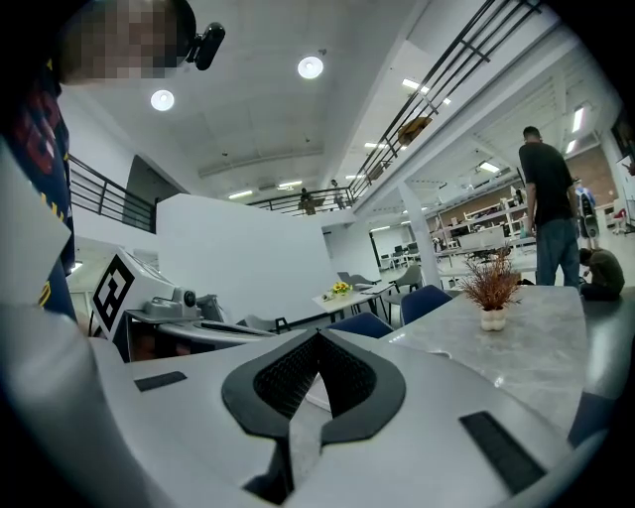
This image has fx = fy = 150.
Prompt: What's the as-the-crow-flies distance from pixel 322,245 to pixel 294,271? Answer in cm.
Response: 84 centimetres

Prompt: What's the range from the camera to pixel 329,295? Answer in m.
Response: 1.44 metres

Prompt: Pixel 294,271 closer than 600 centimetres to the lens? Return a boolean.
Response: true

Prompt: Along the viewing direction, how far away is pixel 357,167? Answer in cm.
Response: 587 centimetres

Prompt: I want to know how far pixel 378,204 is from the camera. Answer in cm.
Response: 408 centimetres

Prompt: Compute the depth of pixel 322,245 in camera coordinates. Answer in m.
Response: 3.25 metres

